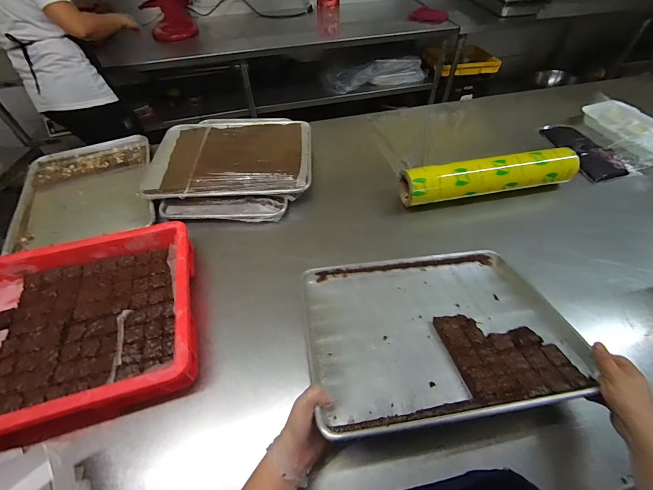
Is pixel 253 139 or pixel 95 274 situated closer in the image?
pixel 95 274

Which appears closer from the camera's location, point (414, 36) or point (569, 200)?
point (569, 200)

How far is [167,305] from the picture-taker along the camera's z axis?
605mm

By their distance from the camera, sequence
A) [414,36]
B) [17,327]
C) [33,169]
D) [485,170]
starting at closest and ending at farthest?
[17,327] → [485,170] → [33,169] → [414,36]

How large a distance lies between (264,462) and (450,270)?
0.49 m

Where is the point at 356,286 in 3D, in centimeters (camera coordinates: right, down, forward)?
(5.9, 8.2, 61.5)

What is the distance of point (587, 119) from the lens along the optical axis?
3.247 feet

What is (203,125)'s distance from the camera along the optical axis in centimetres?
96.5

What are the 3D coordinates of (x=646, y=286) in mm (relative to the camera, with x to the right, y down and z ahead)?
(640, 83, 606)

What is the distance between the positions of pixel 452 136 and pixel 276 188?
2.030 feet

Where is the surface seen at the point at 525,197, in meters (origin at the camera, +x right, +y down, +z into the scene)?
(0.541, -0.128, 0.822)

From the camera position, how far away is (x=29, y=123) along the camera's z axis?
61.93 inches

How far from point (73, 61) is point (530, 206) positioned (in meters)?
1.68

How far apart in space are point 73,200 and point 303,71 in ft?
5.97

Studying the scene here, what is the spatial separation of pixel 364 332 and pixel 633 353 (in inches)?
19.70

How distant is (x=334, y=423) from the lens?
0.41 m

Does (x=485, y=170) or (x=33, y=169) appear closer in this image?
(x=485, y=170)

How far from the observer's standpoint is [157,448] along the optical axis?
19.17 inches

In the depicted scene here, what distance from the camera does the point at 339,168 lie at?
32.97 inches

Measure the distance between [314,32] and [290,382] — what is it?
2192mm

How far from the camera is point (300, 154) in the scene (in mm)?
858

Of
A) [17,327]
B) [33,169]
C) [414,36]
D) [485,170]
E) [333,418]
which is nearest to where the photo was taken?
[333,418]

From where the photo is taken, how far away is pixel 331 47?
2083mm
